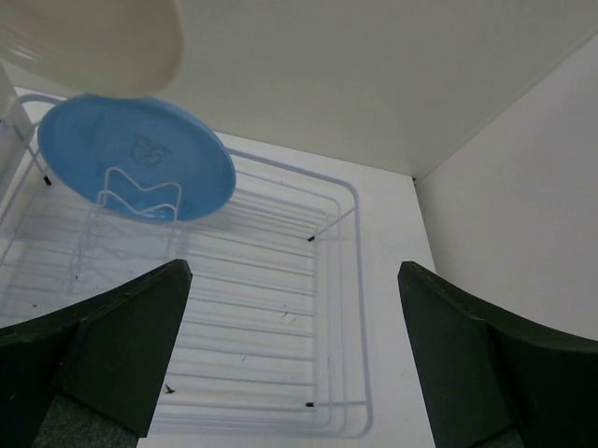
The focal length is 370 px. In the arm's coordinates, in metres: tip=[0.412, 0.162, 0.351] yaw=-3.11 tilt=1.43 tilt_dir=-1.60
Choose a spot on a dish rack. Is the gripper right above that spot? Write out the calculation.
Dish rack: pixel (268, 359)
Spot straight below the gripper: (194, 379)
Gap right in the image ≈ 0.086 m
Gap up in the image ≈ 0.029 m
Image right, in the arm's axes = (cos(yaw), sin(yaw)) = (cos(-3.11), sin(-3.11)) = (-1.000, -0.032)
Image up, in the arm's axes = (-sin(yaw), cos(yaw)) = (0.032, -1.000)
Move = gap right × image right + gap up × image up = 0.086 × (-1.000, -0.032) + 0.029 × (0.032, -1.000) = (-0.085, -0.032) m
New position = tip + move = (0.412, 0.162) + (-0.085, -0.032) = (0.327, 0.130) m
Length of the move = √((-0.085)² + (-0.032)²) = 0.091 m
Lined up (within 0.02 m)? 0.091 ≥ 0.02, so no
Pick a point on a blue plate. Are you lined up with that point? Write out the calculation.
Blue plate: pixel (146, 137)
Spot straight below the gripper: (194, 379)
Gap right in the image ≈ -0.098 m
Gap up in the image ≈ 0.200 m
Image right, in the arm's axes = (cos(yaw), sin(yaw)) = (cos(-3.11), sin(-3.11)) = (-1.000, -0.032)
Image up, in the arm's axes = (-sin(yaw), cos(yaw)) = (0.032, -1.000)
Move = gap right × image right + gap up × image up = -0.098 × (-1.000, -0.032) + 0.200 × (0.032, -1.000) = (0.104, -0.197) m
New position = tip + move = (0.412, 0.162) + (0.104, -0.197) = (0.516, -0.035) m
Length of the move = √(0.104² + (-0.197)²) = 0.223 m
Lined up (within 0.02 m)? 0.223 ≥ 0.02, so no
